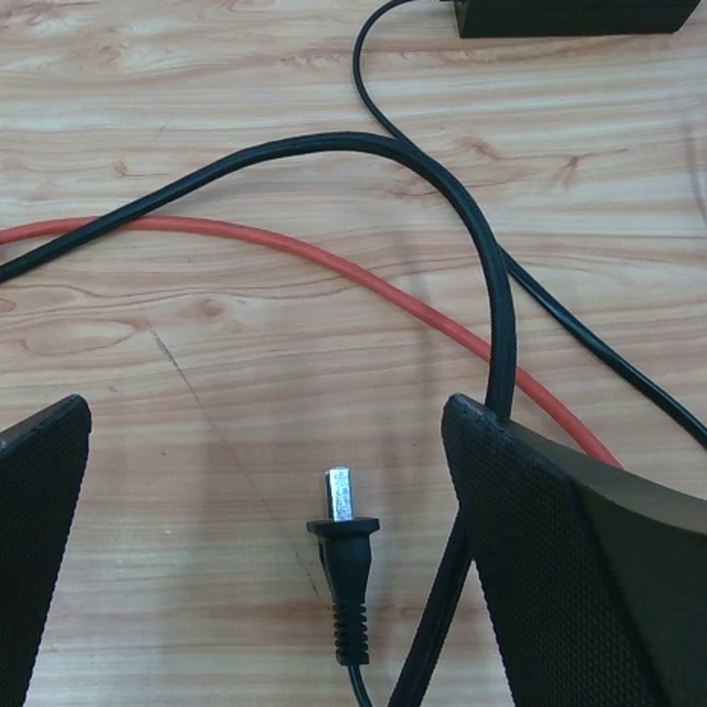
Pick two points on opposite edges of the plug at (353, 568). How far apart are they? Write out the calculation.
True size ≈ 4.7 cm
Edge pixels: (331, 470), (366, 626)
Size in pixels = √((366 - 331)² + (626 - 470)²) = 160 px
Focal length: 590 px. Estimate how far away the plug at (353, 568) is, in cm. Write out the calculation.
Distance = focal length × true size / size in pixels = 590 × 4.7 / 160 = 17.3 cm
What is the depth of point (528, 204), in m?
0.24
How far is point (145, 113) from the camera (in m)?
0.28
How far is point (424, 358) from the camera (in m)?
0.22
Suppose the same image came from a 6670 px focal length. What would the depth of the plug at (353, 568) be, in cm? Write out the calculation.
Distance = focal length × true size / size in pixels = 6670 × 4.7 / 160 = 195.9 cm
